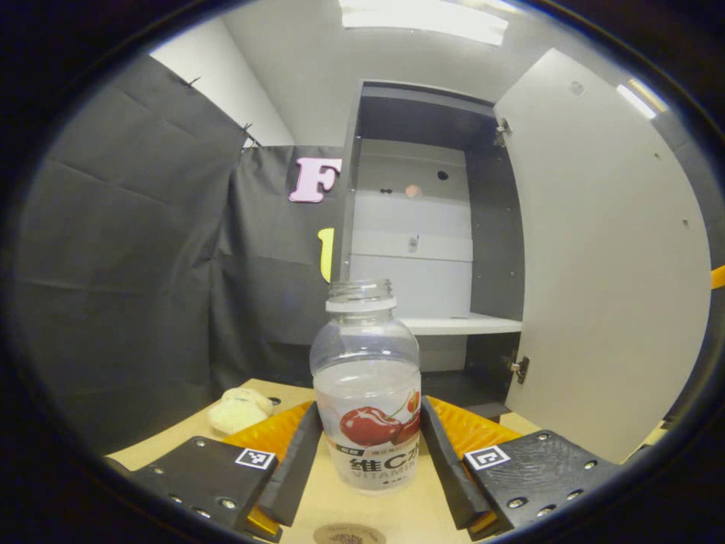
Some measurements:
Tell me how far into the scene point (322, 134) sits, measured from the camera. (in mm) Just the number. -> 2643
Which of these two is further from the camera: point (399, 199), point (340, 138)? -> point (340, 138)
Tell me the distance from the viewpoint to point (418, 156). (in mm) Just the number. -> 694
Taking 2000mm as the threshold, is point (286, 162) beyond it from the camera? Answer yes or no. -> No.
